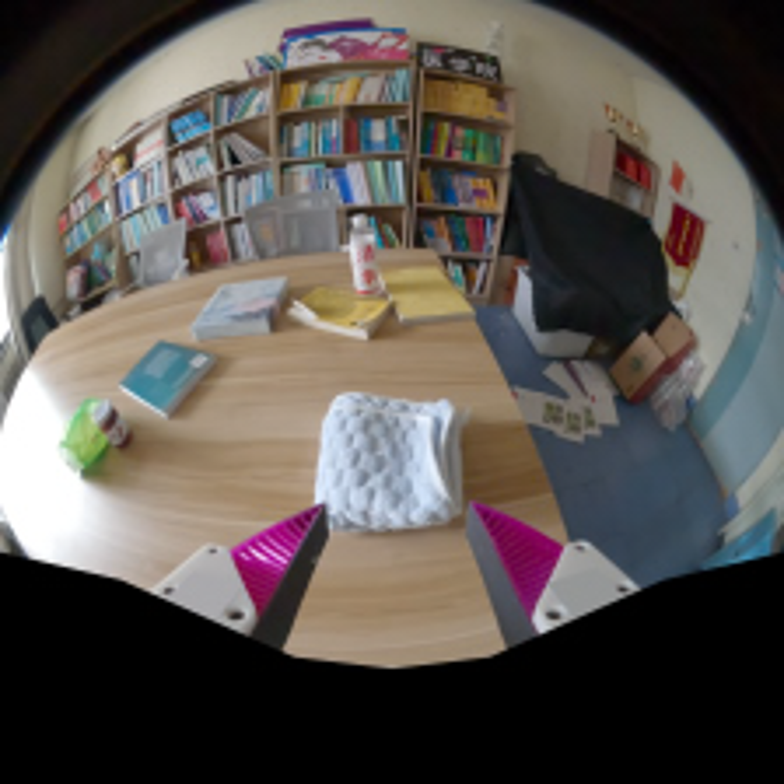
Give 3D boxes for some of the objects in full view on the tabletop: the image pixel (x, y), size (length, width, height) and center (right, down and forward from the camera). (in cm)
- folded white towel: [383, 463], [18.1, 17.9, 7.5], [-0.3, 9.3, 38.6] cm

